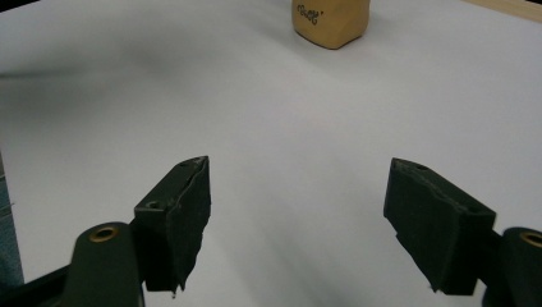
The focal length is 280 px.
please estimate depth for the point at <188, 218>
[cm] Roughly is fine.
8 centimeters
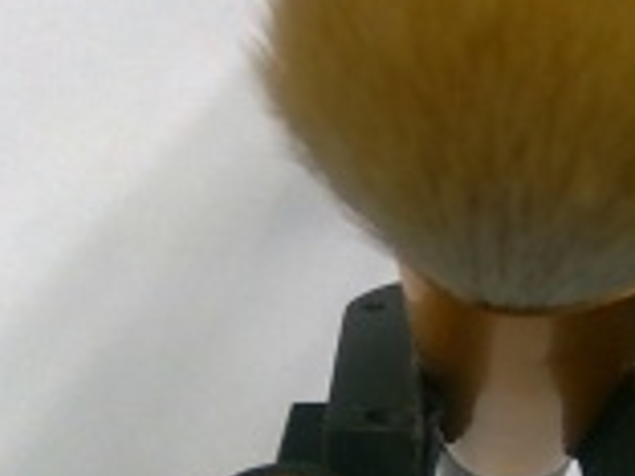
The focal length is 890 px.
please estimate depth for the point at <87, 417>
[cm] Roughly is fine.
22 centimeters
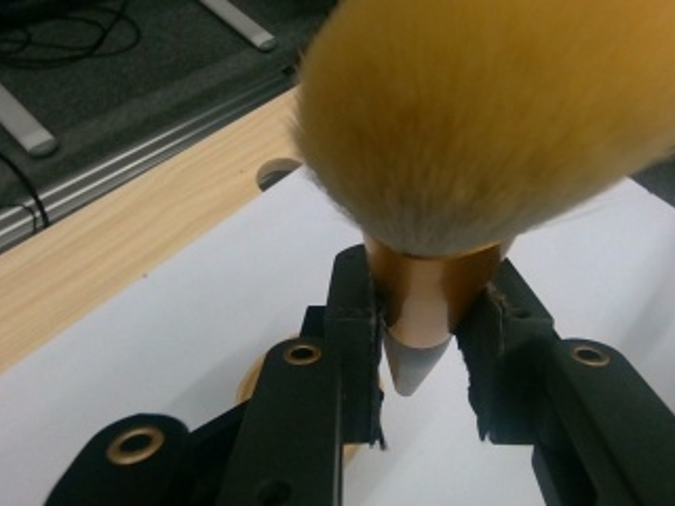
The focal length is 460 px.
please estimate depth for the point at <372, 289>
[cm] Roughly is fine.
9 centimeters
